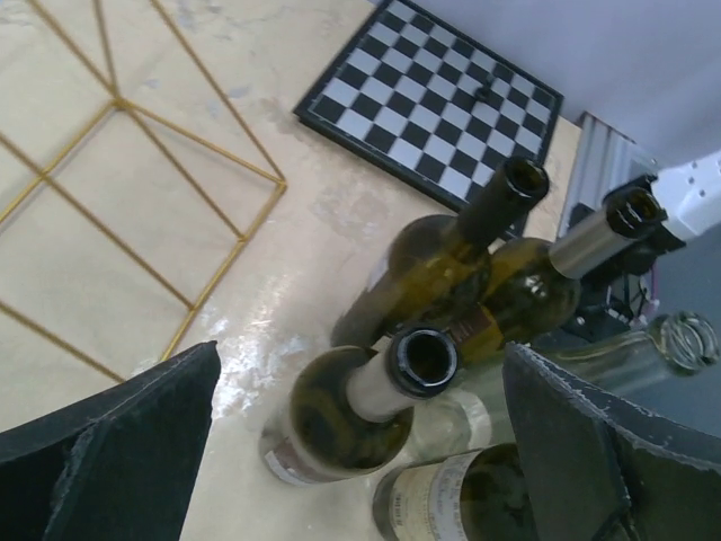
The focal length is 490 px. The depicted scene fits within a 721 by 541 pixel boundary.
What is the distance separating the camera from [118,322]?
44.0 cm

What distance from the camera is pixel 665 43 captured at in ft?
2.097

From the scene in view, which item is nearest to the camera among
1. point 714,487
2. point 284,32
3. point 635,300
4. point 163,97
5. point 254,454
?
point 714,487

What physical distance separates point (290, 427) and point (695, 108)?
0.755 meters

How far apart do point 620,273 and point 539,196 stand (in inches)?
14.86

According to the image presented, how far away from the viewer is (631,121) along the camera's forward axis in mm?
742

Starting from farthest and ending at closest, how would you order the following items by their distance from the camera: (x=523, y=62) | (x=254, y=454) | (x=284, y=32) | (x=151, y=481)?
(x=523, y=62) > (x=284, y=32) > (x=254, y=454) > (x=151, y=481)

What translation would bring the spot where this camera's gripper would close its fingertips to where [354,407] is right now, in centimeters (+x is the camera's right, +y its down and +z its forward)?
(-0.3, 4.2, 8.9)

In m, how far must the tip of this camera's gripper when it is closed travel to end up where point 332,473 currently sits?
0.156

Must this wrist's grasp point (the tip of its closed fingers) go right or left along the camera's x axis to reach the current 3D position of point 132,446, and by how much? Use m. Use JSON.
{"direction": "left", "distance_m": 0.045}

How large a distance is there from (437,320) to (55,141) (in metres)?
0.426

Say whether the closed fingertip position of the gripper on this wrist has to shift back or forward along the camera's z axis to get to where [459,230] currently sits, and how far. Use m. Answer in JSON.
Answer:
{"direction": "forward", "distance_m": 0.140}

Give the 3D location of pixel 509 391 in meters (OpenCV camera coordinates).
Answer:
(0.044, 0.035, 0.138)

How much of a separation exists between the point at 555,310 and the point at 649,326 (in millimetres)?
103

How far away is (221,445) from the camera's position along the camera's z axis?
419 millimetres

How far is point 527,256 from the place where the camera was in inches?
13.26

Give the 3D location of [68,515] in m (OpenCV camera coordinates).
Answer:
(-0.047, 0.039, 0.079)

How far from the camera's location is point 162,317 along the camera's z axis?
17.82 inches

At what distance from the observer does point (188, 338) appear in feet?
1.480

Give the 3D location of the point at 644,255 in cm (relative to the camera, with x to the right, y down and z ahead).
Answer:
(30.5, -1.6, 49.9)

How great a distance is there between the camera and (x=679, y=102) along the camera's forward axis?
691 mm

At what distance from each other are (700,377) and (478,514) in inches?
19.38

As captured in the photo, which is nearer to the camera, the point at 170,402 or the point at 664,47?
the point at 170,402

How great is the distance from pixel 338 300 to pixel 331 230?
8.3 cm

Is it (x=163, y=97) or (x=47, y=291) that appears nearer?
(x=47, y=291)

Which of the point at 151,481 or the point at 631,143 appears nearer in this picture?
the point at 151,481

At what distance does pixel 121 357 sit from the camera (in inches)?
16.87
